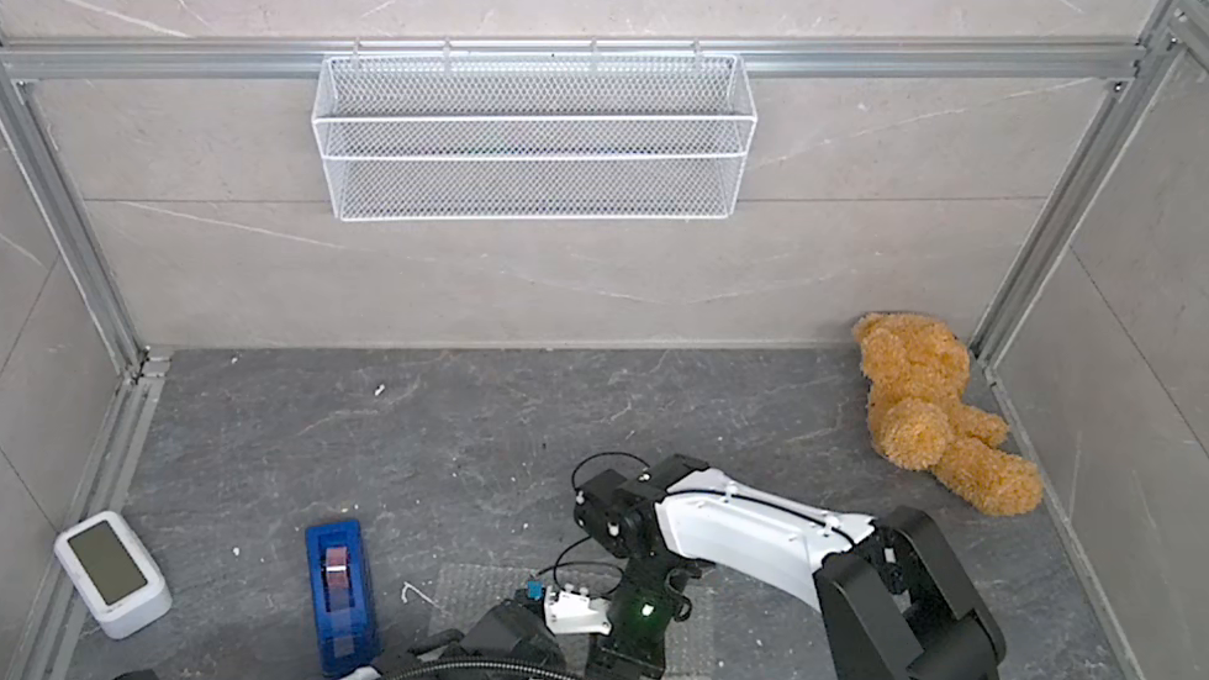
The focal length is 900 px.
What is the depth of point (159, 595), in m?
0.955
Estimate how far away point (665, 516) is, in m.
0.723
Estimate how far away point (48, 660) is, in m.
0.972
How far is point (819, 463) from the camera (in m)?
1.116
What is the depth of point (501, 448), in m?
1.133
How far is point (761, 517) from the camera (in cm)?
65.7
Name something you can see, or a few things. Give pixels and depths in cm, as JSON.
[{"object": "tan teddy bear", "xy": [908, 404], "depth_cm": 96.7}, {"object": "white digital timer", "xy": [112, 569], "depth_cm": 96.6}]
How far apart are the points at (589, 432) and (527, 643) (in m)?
0.486
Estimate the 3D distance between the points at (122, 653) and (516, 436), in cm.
51.3
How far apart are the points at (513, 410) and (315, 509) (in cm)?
28.4
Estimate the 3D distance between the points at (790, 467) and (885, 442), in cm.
14.5
